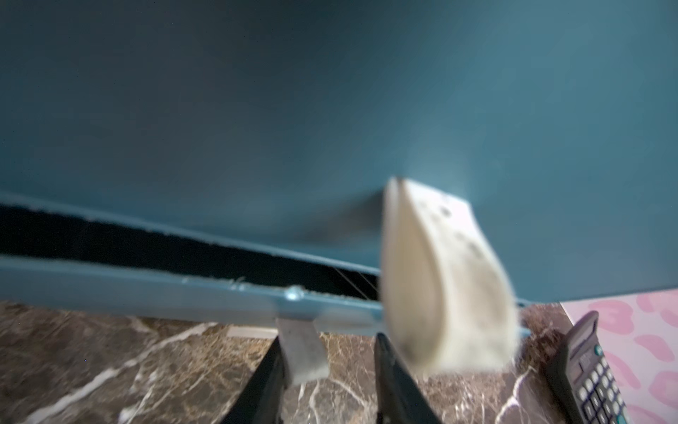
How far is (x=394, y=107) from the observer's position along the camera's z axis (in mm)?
35

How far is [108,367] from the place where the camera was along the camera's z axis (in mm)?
148

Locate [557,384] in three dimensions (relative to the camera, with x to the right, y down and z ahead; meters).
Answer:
(0.271, 0.193, 0.283)

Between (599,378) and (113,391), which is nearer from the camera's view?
(113,391)

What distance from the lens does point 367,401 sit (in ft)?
0.66

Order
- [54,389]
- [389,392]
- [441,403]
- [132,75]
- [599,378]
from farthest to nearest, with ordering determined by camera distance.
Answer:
[599,378], [441,403], [54,389], [389,392], [132,75]

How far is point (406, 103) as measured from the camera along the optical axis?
0.03m

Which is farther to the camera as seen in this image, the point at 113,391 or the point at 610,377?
the point at 610,377

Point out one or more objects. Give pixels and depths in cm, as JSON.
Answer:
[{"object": "small grey handle", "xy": [302, 350], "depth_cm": 8.4}]

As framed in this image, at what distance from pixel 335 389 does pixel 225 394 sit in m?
0.08

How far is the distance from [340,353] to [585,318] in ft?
1.13

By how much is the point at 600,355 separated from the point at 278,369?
471mm

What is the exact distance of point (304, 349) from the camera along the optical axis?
8.5 centimetres

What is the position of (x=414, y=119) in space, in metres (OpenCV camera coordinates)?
(0.013, -0.013, 0.036)

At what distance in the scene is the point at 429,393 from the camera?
226 millimetres

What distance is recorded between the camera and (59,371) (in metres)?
0.14

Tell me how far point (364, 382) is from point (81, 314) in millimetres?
211

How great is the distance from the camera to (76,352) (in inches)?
5.71
